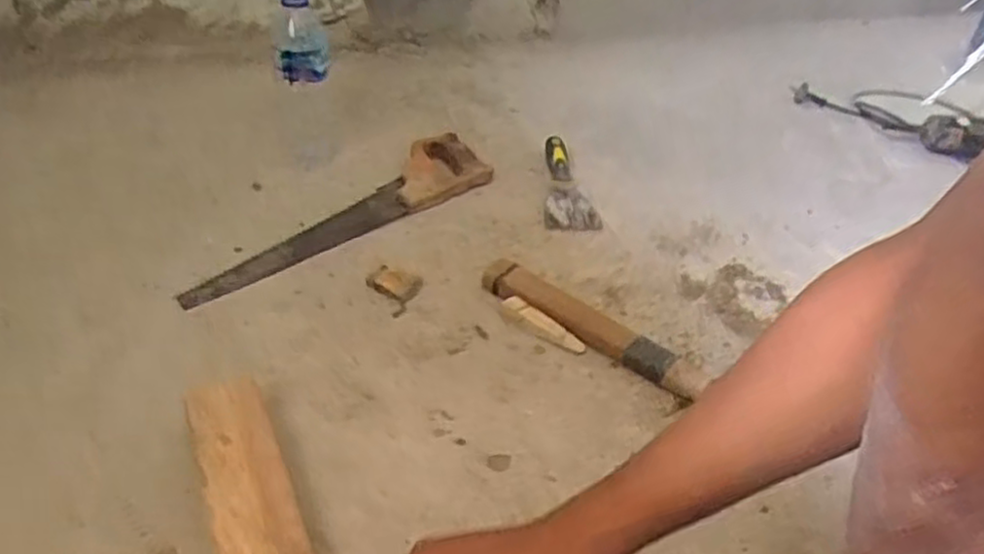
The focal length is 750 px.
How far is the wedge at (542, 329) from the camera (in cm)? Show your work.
Edges: (501, 301), (584, 353)
Actual size across the view ≈ 10.1 cm
Size in the image = √((584 - 501)² + (353 - 301)²) = 98 px
Distance from the camera = focal length × actual size / size in the image = 750 × 10.1 / 98 = 77.3 cm
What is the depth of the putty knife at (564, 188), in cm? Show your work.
Edges: (559, 136), (559, 229)
Actual size across the view ≈ 12.6 cm
Size in the image = 229 - 136 = 93 px
Distance from the camera = focal length × actual size / size in the image = 750 × 12.6 / 93 = 101.6 cm
